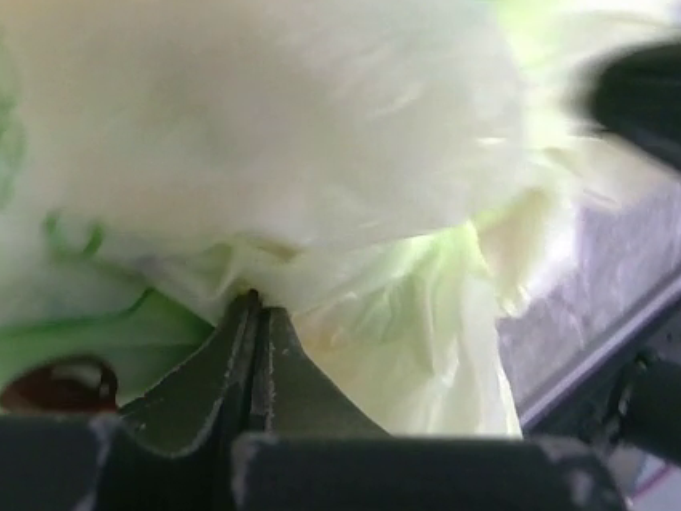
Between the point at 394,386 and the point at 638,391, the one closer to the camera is the point at 394,386.
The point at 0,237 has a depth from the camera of 145 millimeters.
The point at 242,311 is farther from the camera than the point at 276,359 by 29 millimeters.
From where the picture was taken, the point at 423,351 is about 141 millimeters away.
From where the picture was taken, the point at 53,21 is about 128 millimeters away.
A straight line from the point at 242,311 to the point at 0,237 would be 65 millimeters long.
